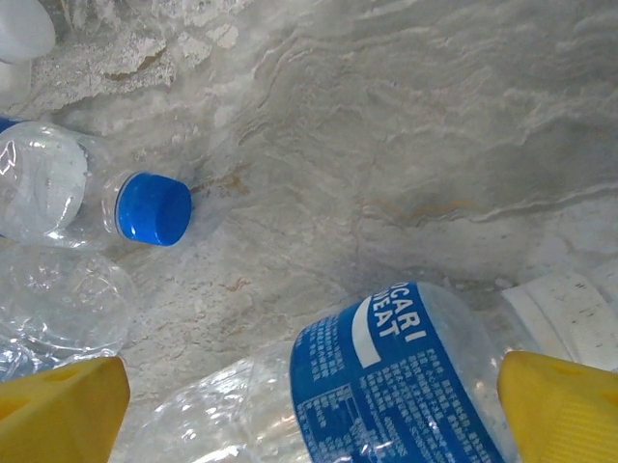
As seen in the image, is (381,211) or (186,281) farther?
(186,281)

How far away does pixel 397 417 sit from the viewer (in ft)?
0.312

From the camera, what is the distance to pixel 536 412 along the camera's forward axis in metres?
0.080

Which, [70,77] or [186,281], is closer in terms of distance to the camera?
[186,281]

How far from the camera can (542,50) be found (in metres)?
0.140

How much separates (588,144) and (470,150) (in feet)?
0.131

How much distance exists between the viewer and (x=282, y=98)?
0.556 feet

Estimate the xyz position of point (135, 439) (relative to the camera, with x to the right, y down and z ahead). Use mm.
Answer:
(-90, 107, 193)

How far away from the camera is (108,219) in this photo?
0.157 m

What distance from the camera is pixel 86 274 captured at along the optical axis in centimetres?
18.7

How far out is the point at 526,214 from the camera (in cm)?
14.1

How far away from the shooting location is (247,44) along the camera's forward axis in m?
0.175

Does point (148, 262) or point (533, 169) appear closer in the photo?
point (533, 169)

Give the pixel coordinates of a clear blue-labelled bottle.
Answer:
[406,386]

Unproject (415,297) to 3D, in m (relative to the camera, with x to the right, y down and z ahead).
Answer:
(0.032, 0.020, 0.114)

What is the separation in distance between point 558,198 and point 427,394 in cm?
9.3

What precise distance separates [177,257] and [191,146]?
0.180 ft
